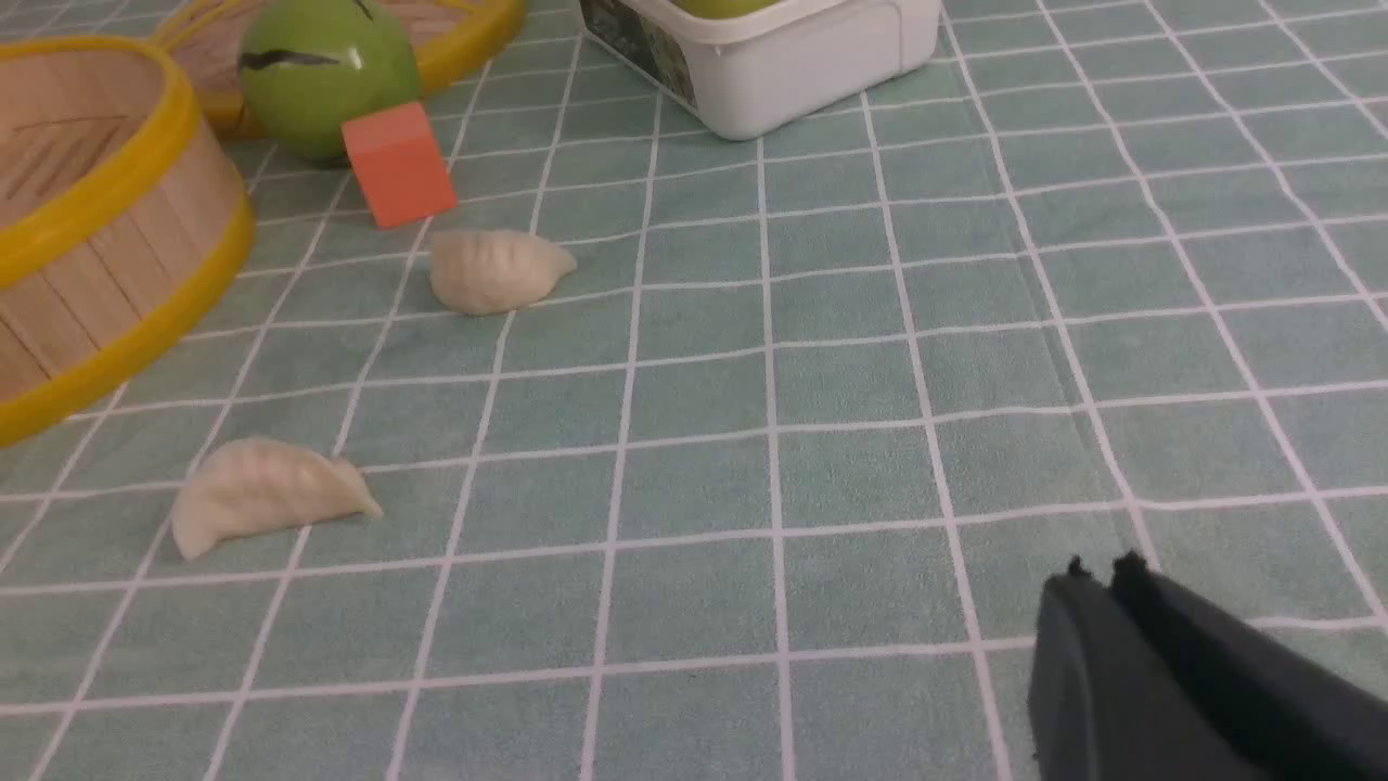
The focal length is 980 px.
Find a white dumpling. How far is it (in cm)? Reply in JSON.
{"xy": [267, 486], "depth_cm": 29.8}
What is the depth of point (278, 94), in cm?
43.3
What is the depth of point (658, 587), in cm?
27.3
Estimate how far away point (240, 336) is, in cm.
38.7
